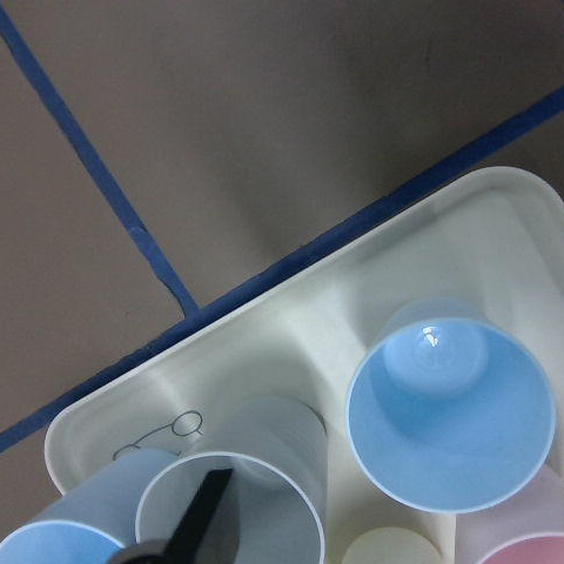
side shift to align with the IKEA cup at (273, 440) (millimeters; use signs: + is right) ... -48
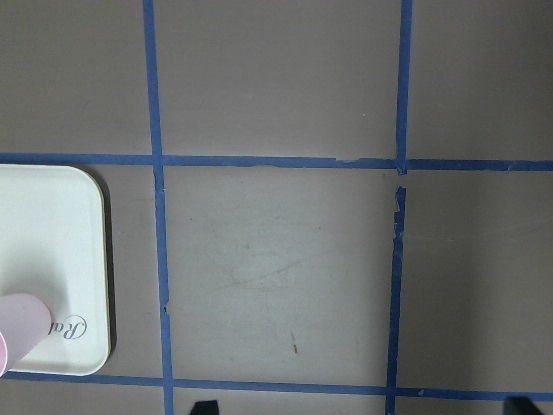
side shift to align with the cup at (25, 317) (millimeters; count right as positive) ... -305
